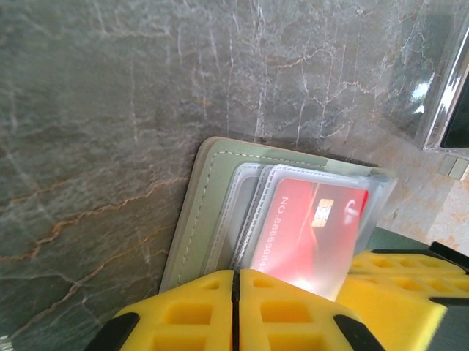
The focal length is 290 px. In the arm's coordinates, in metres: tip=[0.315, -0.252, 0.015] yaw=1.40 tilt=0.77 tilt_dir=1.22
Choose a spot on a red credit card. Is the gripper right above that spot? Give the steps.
Red credit card: at (310, 229)
Where the gripper would land: (218, 268)
Gap right in the image ≈ 0.030 m
Gap up in the image ≈ 0.008 m
Image right, in the arm's axes = (cos(yaw), sin(yaw)) = (cos(1.40), sin(1.40)) = (0.170, 0.985)
Image up, in the arm's axes = (-sin(yaw), cos(yaw)) = (-0.985, 0.170)
Move = gap right · image right + gap up · image up = 0.030 · (0.170, 0.985) + 0.008 · (-0.985, 0.170) = (-0.003, 0.031) m
New position = tip + move = (0.315, -0.252) + (-0.003, 0.031) = (0.312, -0.221) m
Distance to move = √((-0.003)² + 0.031²) = 0.031 m
Lined up (within 0.02 m)? 0.031 ≥ 0.02, so no
